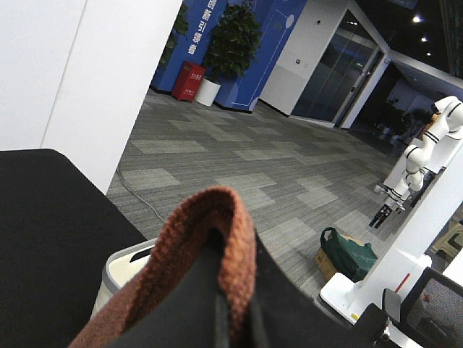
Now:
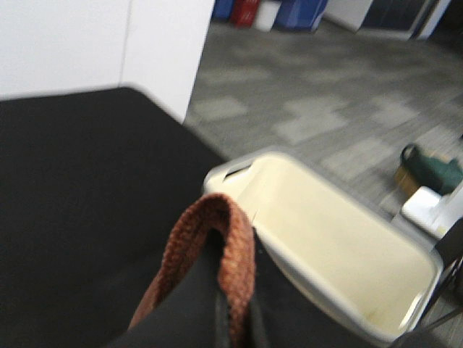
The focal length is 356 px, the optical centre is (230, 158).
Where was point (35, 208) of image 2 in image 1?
out of view
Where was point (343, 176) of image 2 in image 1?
hidden
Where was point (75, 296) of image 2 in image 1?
out of view
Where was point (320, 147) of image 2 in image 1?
hidden
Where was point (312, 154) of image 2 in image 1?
hidden
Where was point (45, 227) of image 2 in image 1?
out of view
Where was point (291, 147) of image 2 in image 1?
hidden
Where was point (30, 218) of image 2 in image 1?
out of view
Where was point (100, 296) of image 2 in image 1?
out of view
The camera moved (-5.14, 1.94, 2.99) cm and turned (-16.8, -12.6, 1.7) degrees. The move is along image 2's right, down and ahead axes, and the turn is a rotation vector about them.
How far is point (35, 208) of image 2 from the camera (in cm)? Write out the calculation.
Match in image 1: out of view, so can't triangulate
Depth ≈ 57.4 cm
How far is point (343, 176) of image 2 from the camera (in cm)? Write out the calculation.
Match in image 1: hidden, so can't triangulate
Depth ≈ 220.2 cm
